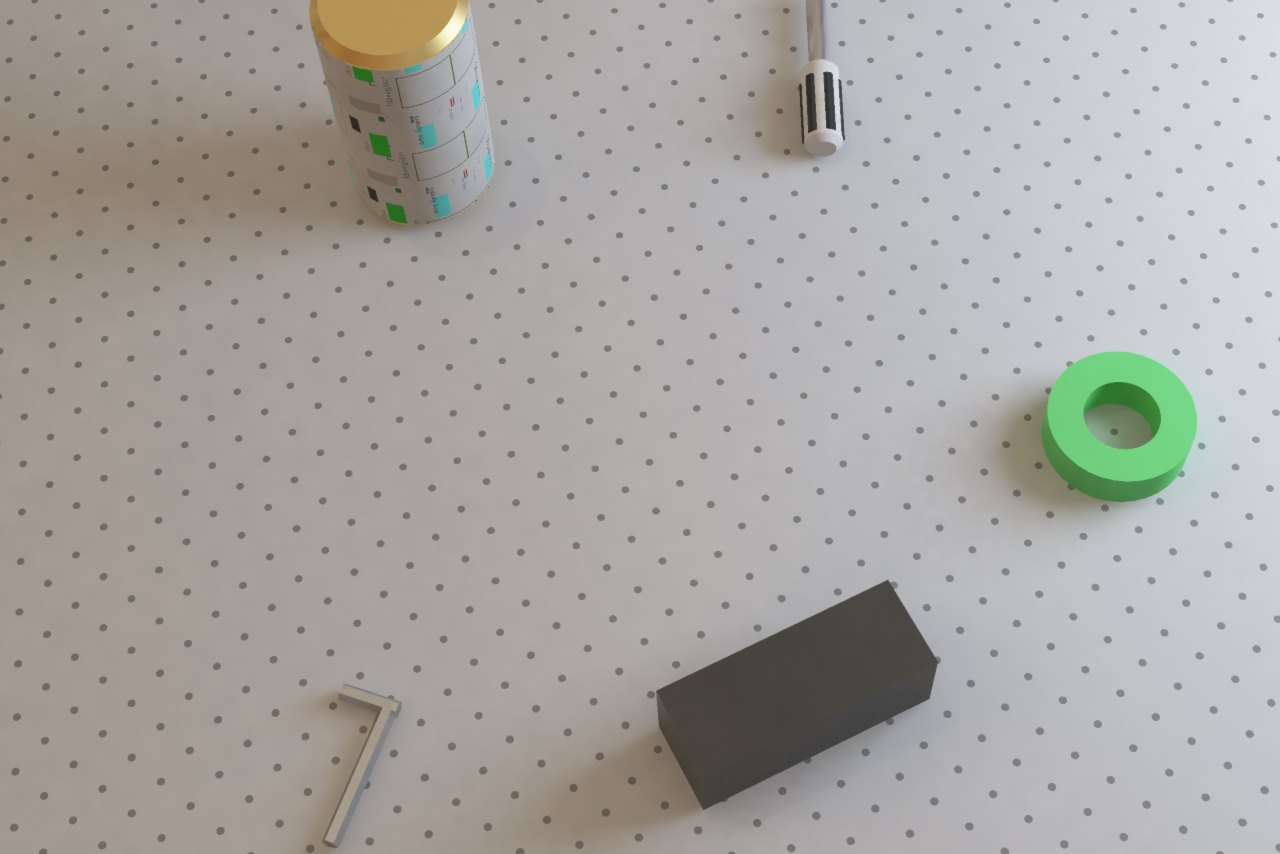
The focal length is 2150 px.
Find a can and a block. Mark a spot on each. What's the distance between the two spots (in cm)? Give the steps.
Can: at (407, 104), depth: about 89.1 cm
Block: at (796, 694), depth: about 82.0 cm
Offset in the image plane: about 28.3 cm
Depth offset = 89.1 - 82.0 = 7.1 cm
Total distance = sqrt(offset in the image plane^2 + depth offset^2) = sqrt(28.3^2 + 7.1^2) = 29.2 cm
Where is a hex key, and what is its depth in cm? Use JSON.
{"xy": [365, 758], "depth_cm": 84.8}
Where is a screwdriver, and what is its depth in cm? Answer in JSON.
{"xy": [820, 88], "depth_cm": 98.1}
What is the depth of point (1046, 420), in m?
0.899
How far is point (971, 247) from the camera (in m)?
0.959
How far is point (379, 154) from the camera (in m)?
0.925
